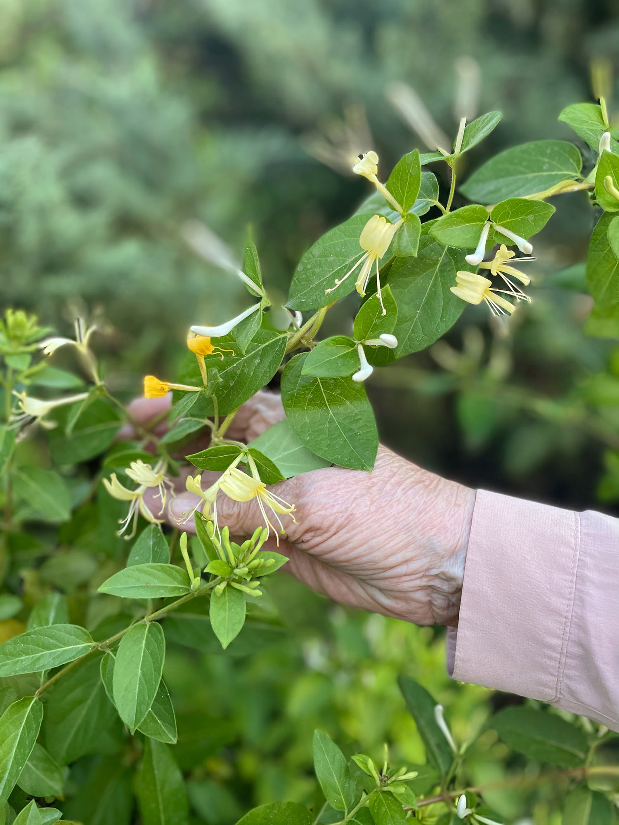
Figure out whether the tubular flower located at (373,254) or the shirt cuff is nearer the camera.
The tubular flower.
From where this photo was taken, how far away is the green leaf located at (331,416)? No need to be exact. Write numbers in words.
Sixteen inches.
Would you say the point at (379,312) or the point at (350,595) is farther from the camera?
The point at (350,595).
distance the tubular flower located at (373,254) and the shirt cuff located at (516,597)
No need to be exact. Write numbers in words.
Seven inches.
